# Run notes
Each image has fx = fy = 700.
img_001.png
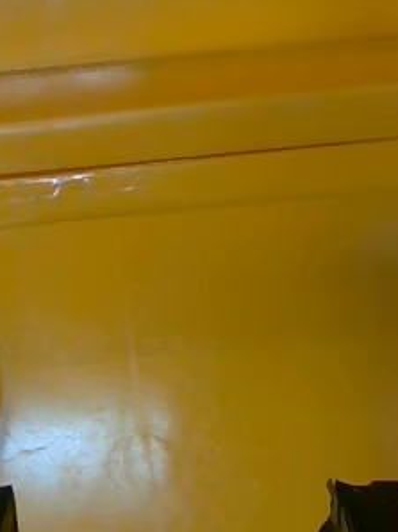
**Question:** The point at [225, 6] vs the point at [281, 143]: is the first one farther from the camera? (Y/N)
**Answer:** Y

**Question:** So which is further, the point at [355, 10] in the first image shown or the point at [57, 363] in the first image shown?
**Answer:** the point at [57, 363] in the first image shown

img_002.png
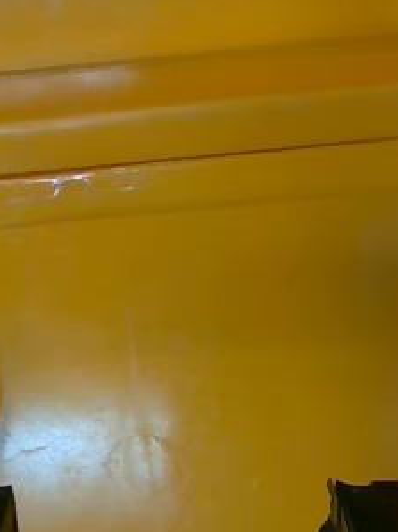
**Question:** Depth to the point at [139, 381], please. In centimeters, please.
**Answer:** 29.7 centimetres

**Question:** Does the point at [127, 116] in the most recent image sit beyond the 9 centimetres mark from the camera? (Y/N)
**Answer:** Y

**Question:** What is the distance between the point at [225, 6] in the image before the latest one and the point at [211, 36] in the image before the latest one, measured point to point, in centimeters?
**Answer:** 1.2 centimetres

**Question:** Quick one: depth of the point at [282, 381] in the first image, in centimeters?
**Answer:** 29.9 centimetres

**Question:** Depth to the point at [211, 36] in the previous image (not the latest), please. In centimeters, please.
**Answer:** 24.1 centimetres

